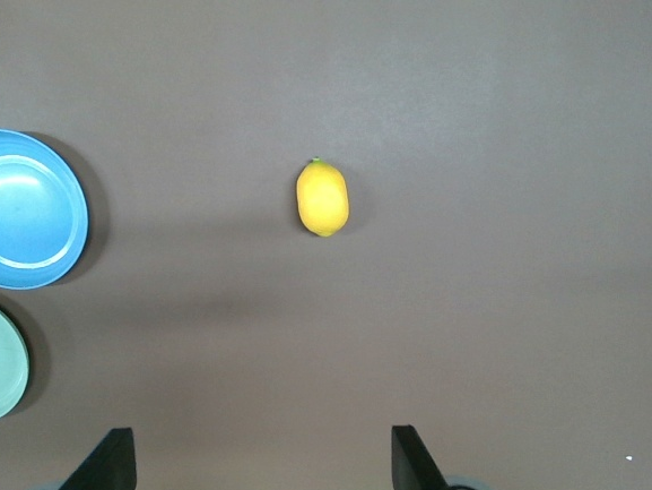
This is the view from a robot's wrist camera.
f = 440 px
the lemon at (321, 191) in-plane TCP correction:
5 cm to the right / 11 cm up
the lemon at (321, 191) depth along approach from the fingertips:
35 cm
